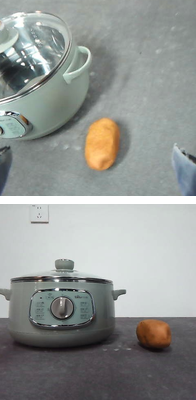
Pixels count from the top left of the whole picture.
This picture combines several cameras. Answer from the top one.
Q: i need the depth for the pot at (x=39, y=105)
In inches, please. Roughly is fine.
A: 15
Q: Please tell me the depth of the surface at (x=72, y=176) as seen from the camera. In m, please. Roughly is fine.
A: 0.40
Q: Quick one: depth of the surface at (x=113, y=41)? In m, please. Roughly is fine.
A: 0.60
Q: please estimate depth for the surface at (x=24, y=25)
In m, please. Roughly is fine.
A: 0.48
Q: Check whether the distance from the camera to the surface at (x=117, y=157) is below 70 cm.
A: yes
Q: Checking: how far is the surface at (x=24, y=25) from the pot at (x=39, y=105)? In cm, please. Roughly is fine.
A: 19
